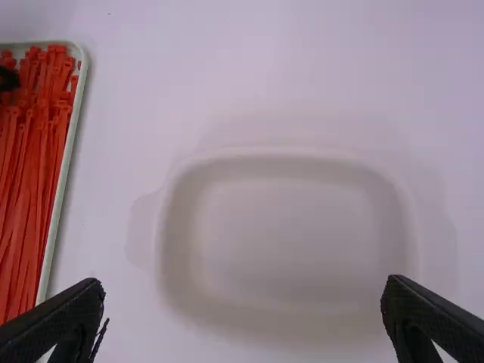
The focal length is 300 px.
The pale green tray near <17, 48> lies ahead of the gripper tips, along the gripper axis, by 12 inches.
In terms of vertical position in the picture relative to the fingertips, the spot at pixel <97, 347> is further down.
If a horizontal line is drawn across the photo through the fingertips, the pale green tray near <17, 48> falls above it.
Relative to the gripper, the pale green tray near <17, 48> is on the left.
